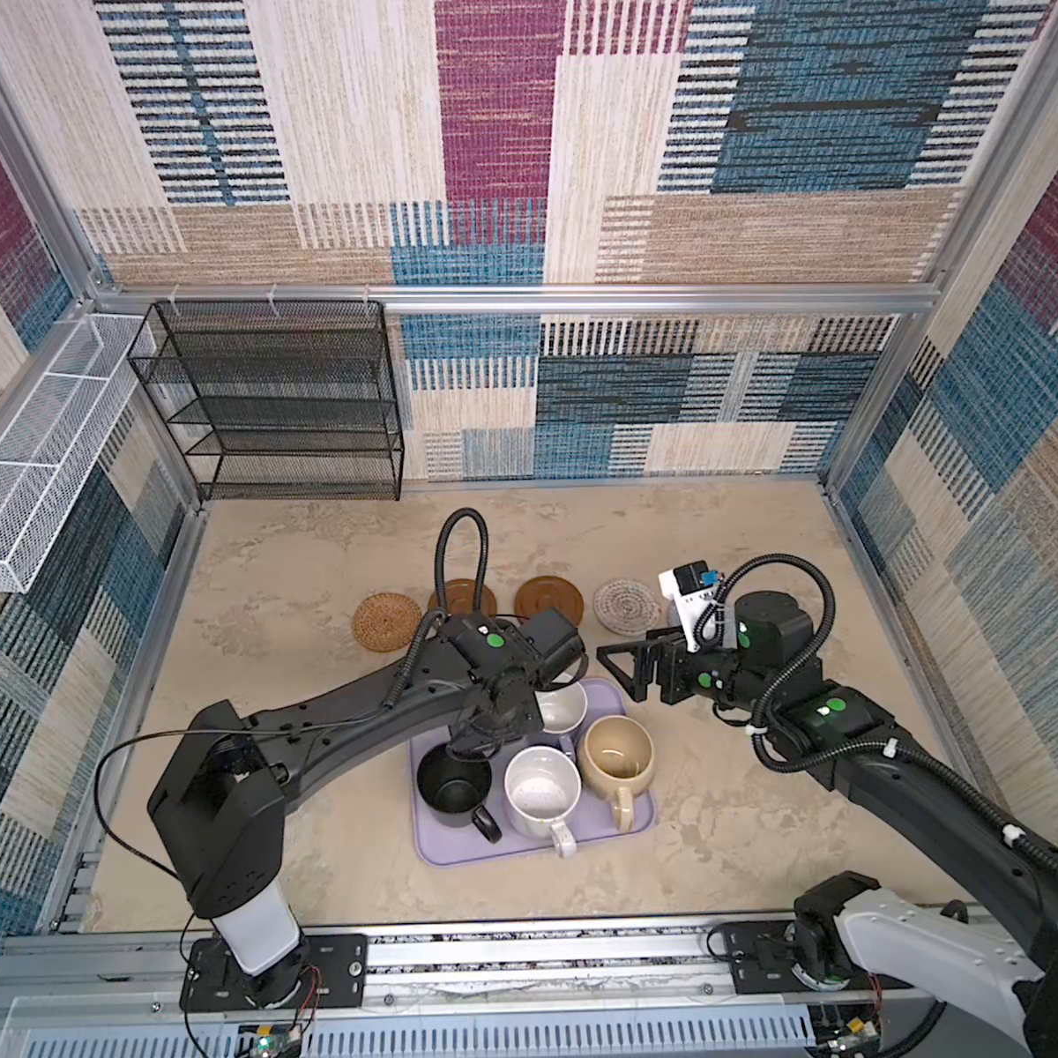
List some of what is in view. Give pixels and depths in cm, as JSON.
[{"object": "white mug", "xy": [542, 785], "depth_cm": 86.6}, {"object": "beige mug", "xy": [616, 752], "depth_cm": 89.3}, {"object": "black wire mesh shelf", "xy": [257, 395], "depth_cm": 111.1}, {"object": "white wire mesh basket", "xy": [12, 507], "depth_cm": 73.8}]
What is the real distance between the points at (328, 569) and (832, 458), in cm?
92.2
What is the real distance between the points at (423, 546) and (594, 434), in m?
0.365
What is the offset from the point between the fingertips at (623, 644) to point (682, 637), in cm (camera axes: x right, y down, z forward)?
4.5, -2.0, -9.0
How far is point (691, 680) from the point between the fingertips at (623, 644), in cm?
11.2
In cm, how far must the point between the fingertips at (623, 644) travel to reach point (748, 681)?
17.1
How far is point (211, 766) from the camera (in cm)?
49.4
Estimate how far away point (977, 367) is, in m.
0.897
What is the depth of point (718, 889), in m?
0.801
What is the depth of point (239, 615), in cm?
105.2
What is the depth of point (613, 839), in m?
0.834
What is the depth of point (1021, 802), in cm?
84.5
